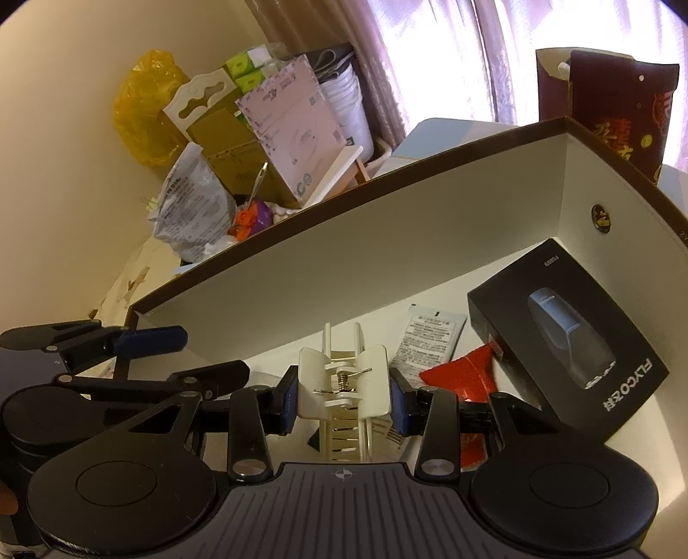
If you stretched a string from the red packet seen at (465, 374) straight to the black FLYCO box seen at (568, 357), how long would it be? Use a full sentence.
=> A string stretched from the red packet seen at (465, 374) to the black FLYCO box seen at (568, 357) would measure 6.7cm.
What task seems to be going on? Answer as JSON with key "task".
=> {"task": "picking up or placing a white claw clip in an open box"}
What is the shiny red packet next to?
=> The shiny red packet is next to a black box inside the large open box.
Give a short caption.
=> Gripper holding a white hair clip
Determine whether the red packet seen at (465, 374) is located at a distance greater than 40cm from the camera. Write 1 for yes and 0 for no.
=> 0
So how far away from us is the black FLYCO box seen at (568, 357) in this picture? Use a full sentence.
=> The camera sees the black FLYCO box seen at (568, 357) at a depth of 14.4cm.
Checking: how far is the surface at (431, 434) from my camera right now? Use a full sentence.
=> Relative to the camera, the surface at (431, 434) sits at a depth of 7.1cm.
